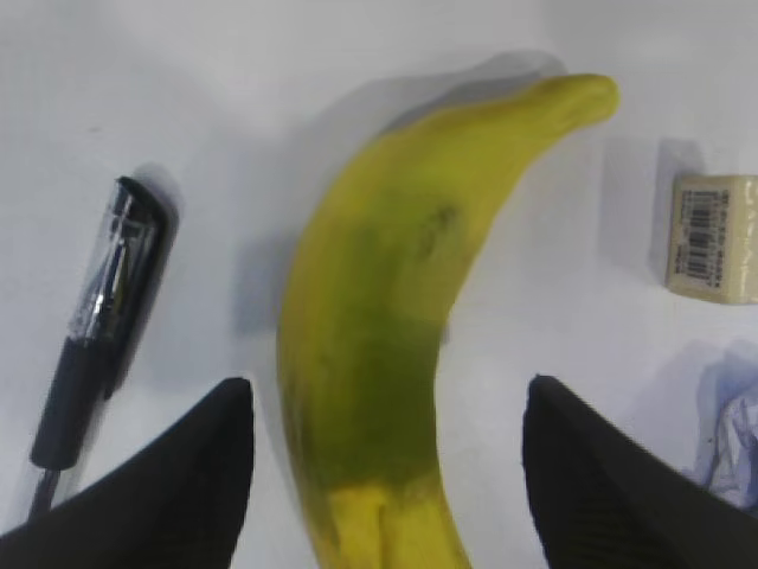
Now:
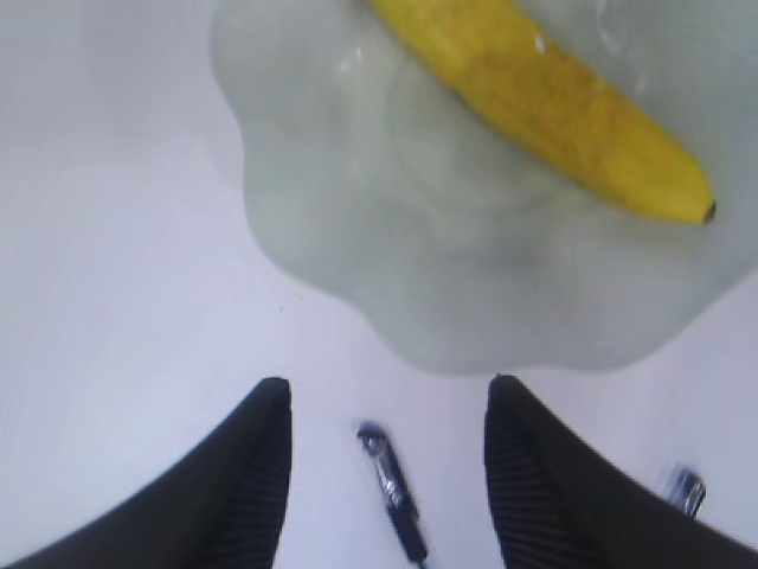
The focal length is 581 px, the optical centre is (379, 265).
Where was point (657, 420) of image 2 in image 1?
[46, 56]
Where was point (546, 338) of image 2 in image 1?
out of view
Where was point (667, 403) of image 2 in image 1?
[62, 17]
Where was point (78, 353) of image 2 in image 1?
out of view
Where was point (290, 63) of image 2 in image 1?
out of view
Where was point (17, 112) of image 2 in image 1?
out of view
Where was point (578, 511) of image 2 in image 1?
on the gripper
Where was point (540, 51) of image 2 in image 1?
out of view
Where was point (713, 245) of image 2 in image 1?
out of view
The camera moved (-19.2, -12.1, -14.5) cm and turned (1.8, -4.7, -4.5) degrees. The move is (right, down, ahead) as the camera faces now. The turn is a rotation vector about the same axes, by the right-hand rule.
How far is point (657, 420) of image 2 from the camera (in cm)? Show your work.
Match in image 1: (46, 56)
Lens distortion: small
Corrected for the turn = (46, 56) rotated by (-1.8, 4.7, 4.5) degrees = (125, 62)
Disparity in x = 125 - 657 = -532 px
Pixels from centre = 125 - 379 = -254 px
Depth = (focal length * move right - pixels from centre * move ahead) / disparity = (581 * (-19.2) - (-254) * (-14.5)) / (-532) = (-11155.2 - 3683) / (-532) = -14838.2 / (-532) = 27.9 cm
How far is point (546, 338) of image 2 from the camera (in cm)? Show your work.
Match in image 1: out of view, so can't triangulate
Estimated depth ~ 27.1 cm
